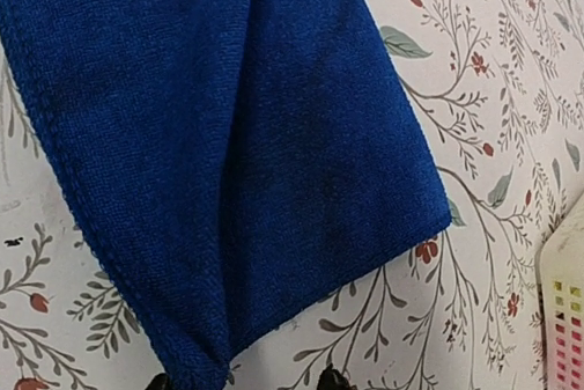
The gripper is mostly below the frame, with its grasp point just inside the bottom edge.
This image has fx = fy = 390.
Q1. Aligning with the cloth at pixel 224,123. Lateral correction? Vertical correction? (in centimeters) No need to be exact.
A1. 1 cm to the left, 5 cm up

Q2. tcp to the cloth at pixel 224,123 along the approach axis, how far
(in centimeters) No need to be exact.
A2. around 5 cm

